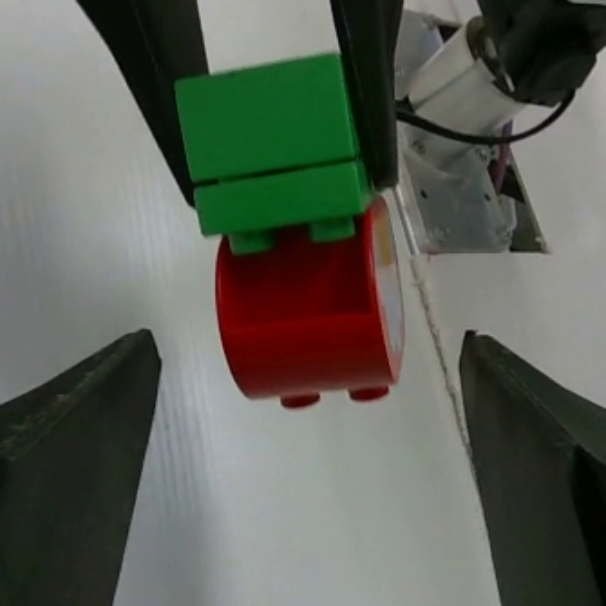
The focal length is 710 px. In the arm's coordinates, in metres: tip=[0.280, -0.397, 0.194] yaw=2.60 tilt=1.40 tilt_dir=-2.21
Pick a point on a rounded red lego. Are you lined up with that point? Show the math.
Rounded red lego: at (304, 322)
Where the gripper would land if lowered straight down: (305, 352)
Gap right in the picture ≈ -0.005 m
Gap up in the picture ≈ 0.001 m
Picture right, in the arm's axes = (cos(yaw), sin(yaw)) = (cos(2.60), sin(2.60)) = (-0.857, 0.516)
Picture up, in the arm's axes = (-sin(yaw), cos(yaw)) = (-0.516, -0.857)
Move = gap right × picture right + gap up × picture up = -0.005 × (-0.857, 0.516) + 0.001 × (-0.516, -0.857) = (0.004, -0.003) m
Target = tip + move = (0.280, -0.397) + (0.004, -0.003) = (0.284, -0.400) m
Distance to move = √(0.004² + (-0.003)²) = 0.005 m
Lined up (within 0.02 m)? 0.005 < 0.02, so yes
